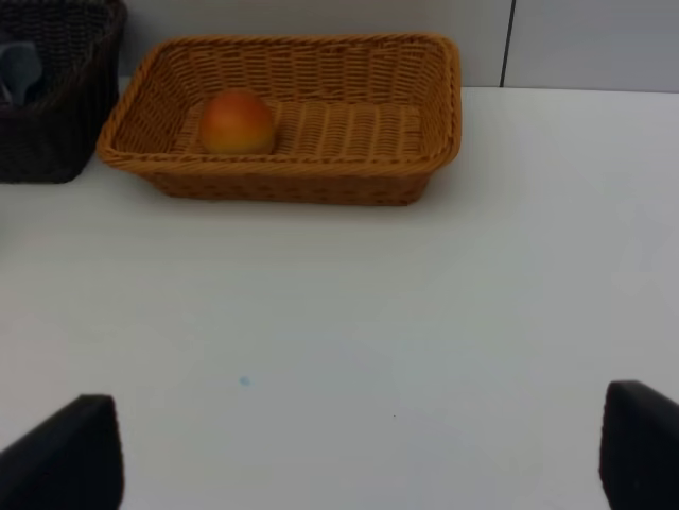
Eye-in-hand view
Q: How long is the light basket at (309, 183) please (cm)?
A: Roughly 30.0 cm.
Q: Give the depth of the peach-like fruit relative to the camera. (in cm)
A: Maybe 56.3 cm.
